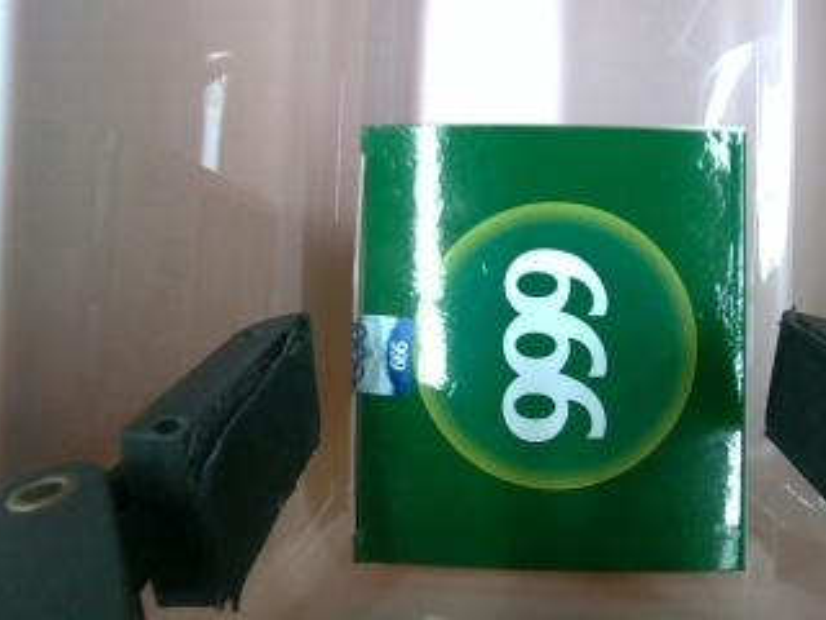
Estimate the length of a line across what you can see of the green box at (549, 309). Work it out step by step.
Actual span ≈ 7.6 cm
Opposite edges: (549, 127), (549, 569)
Apparent span = 569 - 127 = 442 px
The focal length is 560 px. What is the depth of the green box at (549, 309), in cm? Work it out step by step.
Distance = focal length × actual span / apparent span = 560 × 7.6 / 442 = 9.6 cm
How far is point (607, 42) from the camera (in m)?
0.188
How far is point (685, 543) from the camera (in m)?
0.088
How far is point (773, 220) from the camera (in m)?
0.185
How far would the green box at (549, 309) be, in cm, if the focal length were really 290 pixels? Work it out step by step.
Distance = focal length × actual span / apparent span = 290 × 7.6 / 442 = 5.0 cm
